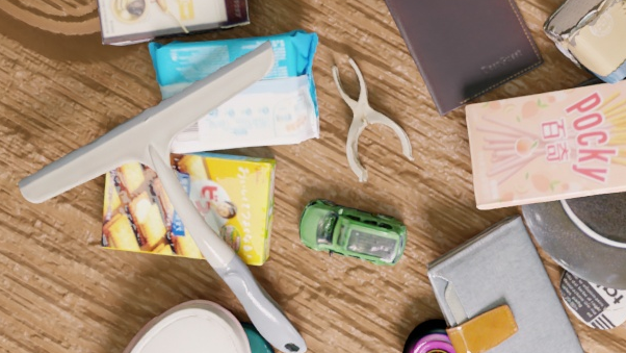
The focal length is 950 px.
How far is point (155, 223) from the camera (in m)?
0.79
